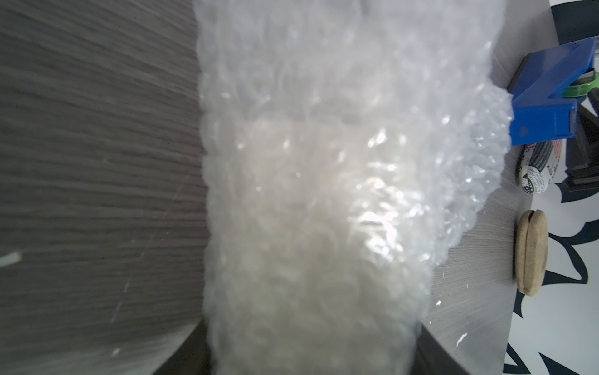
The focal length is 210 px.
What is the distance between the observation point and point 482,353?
361mm

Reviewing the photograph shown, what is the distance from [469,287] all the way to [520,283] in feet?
0.819

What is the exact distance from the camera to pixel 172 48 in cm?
7.9

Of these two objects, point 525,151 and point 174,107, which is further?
point 525,151

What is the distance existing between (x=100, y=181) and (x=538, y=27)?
2.007ft

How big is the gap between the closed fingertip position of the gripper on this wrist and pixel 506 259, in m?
0.489

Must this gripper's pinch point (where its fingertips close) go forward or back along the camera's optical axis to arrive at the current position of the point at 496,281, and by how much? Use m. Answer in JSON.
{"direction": "forward", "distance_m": 0.273}

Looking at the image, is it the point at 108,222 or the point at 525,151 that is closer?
the point at 108,222

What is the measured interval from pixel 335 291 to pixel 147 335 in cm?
8.3

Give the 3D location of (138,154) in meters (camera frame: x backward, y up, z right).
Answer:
(-0.077, 0.010, -0.061)

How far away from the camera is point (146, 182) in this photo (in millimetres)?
79

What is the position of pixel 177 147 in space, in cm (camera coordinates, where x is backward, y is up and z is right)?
(-8.3, 1.3, -5.0)

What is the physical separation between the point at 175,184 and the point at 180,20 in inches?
2.30

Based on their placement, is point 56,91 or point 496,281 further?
point 496,281

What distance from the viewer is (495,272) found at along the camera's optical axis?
356 mm

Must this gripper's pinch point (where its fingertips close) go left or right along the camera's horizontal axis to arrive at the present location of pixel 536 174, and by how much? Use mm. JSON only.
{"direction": "right", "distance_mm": 383}

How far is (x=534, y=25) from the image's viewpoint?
13.66 inches

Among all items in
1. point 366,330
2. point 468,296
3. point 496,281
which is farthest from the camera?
point 496,281

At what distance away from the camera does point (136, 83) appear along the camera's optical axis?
0.245 ft

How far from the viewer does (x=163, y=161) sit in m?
0.081

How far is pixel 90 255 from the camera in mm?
73

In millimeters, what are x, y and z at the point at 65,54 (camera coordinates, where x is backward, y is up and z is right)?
(-65, 37, -73)

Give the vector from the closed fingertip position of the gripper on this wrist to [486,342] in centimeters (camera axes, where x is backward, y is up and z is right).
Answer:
(-27.2, -21.4, 32.2)

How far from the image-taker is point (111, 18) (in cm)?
6.9

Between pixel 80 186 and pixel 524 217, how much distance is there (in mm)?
587

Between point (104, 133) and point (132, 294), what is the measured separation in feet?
0.188

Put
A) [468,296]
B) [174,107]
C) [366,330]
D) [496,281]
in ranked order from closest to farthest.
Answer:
[366,330] < [174,107] < [468,296] < [496,281]
